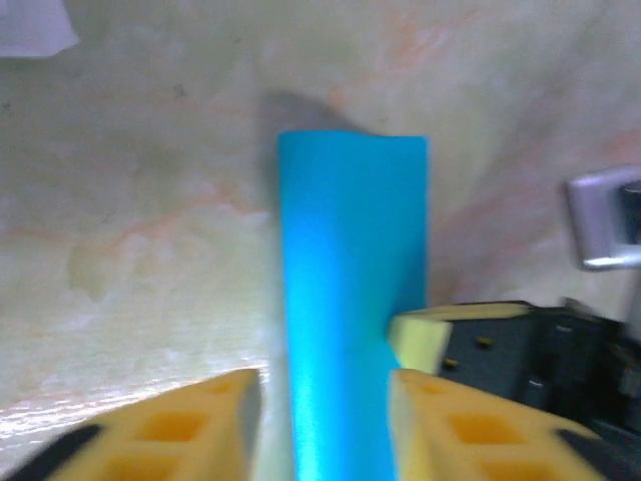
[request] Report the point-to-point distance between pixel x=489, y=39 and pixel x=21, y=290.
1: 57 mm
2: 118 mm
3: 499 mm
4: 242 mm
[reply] 4
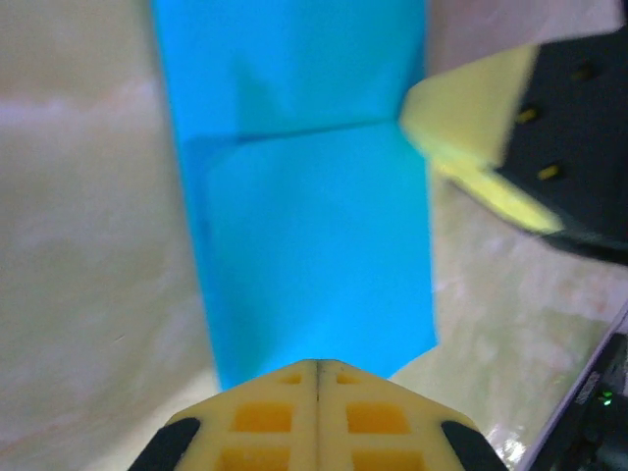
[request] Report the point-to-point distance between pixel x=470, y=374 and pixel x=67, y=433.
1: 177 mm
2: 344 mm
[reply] 1
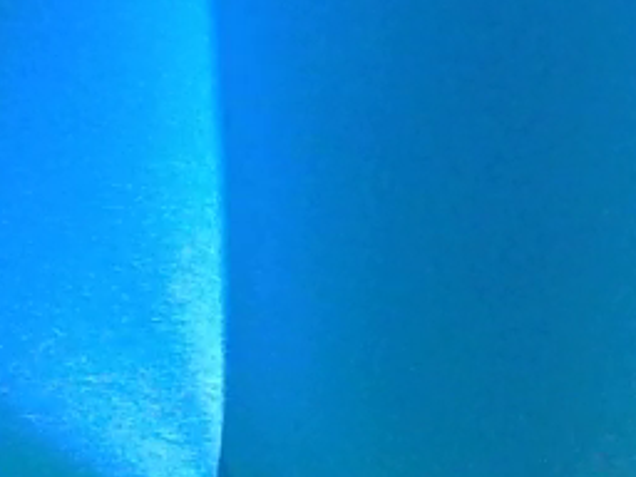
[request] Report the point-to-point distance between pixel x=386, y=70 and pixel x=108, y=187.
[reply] 25 mm
